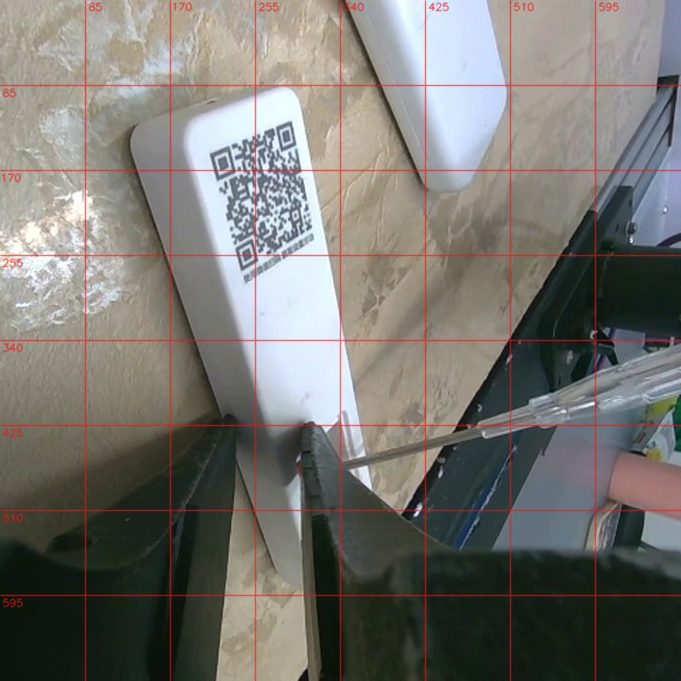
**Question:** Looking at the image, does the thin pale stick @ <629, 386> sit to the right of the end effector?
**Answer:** yes

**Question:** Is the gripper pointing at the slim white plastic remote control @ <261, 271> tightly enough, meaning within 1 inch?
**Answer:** no

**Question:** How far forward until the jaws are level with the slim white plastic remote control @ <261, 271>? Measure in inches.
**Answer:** 0.5 inches

